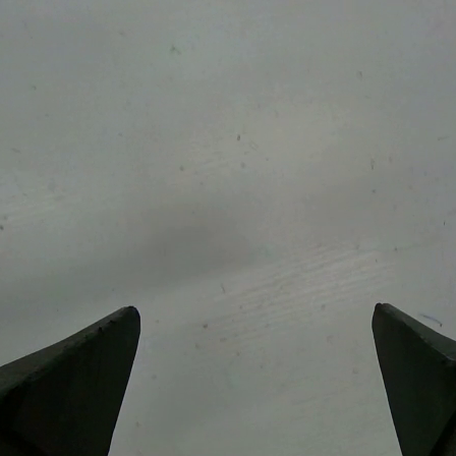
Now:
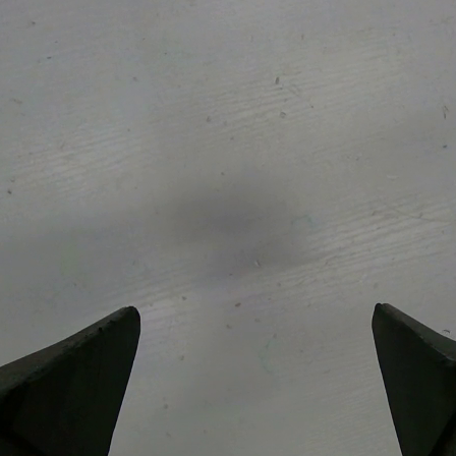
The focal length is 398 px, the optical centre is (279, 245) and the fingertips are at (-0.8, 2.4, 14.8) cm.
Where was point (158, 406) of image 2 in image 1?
[131, 424]
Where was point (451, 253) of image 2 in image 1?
[383, 278]
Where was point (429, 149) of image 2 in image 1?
[361, 193]
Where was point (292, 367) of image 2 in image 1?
[253, 383]
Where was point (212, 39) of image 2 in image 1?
[186, 104]
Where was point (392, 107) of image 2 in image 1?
[331, 160]
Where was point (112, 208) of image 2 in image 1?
[95, 241]
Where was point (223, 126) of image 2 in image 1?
[194, 174]
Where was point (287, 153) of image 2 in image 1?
[247, 195]
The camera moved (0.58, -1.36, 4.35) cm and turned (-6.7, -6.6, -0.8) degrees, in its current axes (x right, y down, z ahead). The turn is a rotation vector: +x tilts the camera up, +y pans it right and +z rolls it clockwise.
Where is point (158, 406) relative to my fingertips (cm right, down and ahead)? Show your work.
Match in image 1: (131, 424)
Lens distortion: small
With the camera's turn undone = (131, 424) rotated by (6.7, 6.6, 0.8) degrees = (184, 364)
Disparity in y = 364 - 406 = -42 px
Pixels from centre = 364 - 245 = 119 px
Depth = (focal length * move down - pixels from centre * move ahead) / disparity = (398 * (-1.36) - 119 * 4.35) / (-42) = (-541.28 - 517.65) / (-42) = -1058.93 / (-42) = 25.2 cm
Right of the camera = (x - centre x) * depth / focal length = (158 - 279) * 25.2 / 398 = -7.7 cm
Down from the camera = (y - centre y) * depth / focal length = (406 - 245) * 25.2 / 398 = 10.2 cm
From the fingertips = (right, down, depth) - fingertips = (-7.7, 10.2, 25.2) - (-0.8, 2.4, 14.8) = (-6.9, 7.8, 10.4) cm
Between the fingers? no
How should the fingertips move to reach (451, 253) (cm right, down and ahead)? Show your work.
Match in image 1: (383, 278)
Lens distortion: small
With the camera's turn undone = (383, 278) rotated by (6.7, 6.6, 0.8) degrees = (433, 234)
Disparity in y = 234 - 253 = -19 px
Pixels from centre = 234 - 245 = -11 px
Depth = (focal length * move down - pixels from centre * move ahead) / disparity = (398 * (-1.36) - (-11) * 4.35) / (-19) = (-541.28 - (-47.85)) / (-19) = -493.43 / (-19) = 26.0 cm
Right of the camera = (x - centre x) * depth / focal length = (451 - 279) * 26.0 / 398 = 11.2 cm
Down from the camera = (y - centre y) * depth / focal length = (253 - 245) * 26.0 / 398 = 0.5 cm
From the fingertips = (right, down, depth) - fingertips = (11.2, 0.5, 26.0) - (-0.8, 2.4, 14.8) = (12.0, -1.9, 11.2) cm
Between the fingers? no
